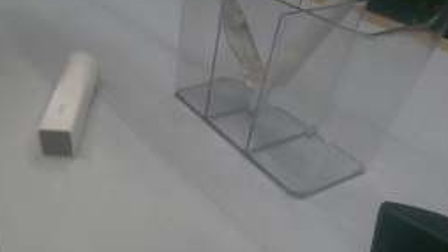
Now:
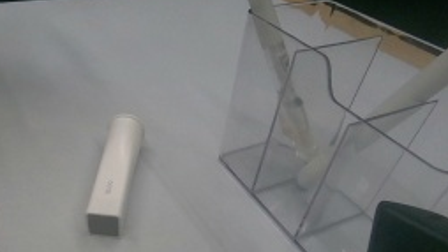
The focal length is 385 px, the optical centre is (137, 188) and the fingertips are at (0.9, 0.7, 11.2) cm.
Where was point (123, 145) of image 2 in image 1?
[77, 76]
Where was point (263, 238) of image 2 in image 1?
[217, 158]
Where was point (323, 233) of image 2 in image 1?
[273, 148]
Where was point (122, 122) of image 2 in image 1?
[77, 58]
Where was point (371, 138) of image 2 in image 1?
[316, 33]
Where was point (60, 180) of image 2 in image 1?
[16, 113]
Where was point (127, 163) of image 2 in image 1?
[81, 90]
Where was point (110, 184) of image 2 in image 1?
[62, 106]
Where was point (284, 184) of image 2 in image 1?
[237, 111]
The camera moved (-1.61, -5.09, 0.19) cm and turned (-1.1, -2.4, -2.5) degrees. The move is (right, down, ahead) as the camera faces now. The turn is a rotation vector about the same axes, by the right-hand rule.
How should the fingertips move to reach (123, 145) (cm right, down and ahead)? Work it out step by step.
In image 1: (77, 76)
Lens distortion: small
With the camera's turn undone = (77, 76) rotated by (1.1, 2.4, 2.5) degrees = (98, 66)
Shift in y = 66 - 145 = -79 px
Pixels from centre = 66 - 188 = -122 px
Depth = (focal length × move down - pixels from centre × move ahead) / shift = (385 × (-5.09) - (-122) × 0.19) / (-79) = (-1959.65 - (-23.18)) / (-79) = -1936.47 / (-79) = 24.5 cm
Right of the camera = (x - centre x) × depth / focal length = (123 - 137) × 24.5 / 385 = -0.9 cm
Down from the camera = (y - centre y) × depth / focal length = (145 - 188) × 24.5 / 385 = -2.7 cm
From the fingertips = (right, down, depth) - fingertips = (-0.9, -2.7, 24.5) - (0.9, 0.7, 11.2) = (-1.8, -3.4, 13.3) cm
Between the fingers? no
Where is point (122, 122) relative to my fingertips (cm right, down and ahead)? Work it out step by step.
In image 1: (77, 58)
Lens distortion: small
With the camera's turn undone = (77, 58) rotated by (1.1, 2.4, 2.5) degrees = (99, 48)
Shift in y = 48 - 122 = -74 px
Pixels from centre = 48 - 188 = -140 px
Depth = (focal length × move down - pixels from centre × move ahead) / shift = (385 × (-5.09) - (-140) × 0.19) / (-74) = (-1959.65 - (-26.6)) / (-74) = -1933.05 / (-74) = 26.1 cm
Right of the camera = (x - centre x) × depth / focal length = (122 - 137) × 26.1 / 385 = -1.0 cm
Down from the camera = (y - centre y) × depth / focal length = (122 - 188) × 26.1 / 385 = -4.5 cm
From the fingertips = (right, down, depth) - fingertips = (-1.0, -4.5, 26.1) - (0.9, 0.7, 11.2) = (-1.9, -5.2, 14.9) cm
Between the fingers? no
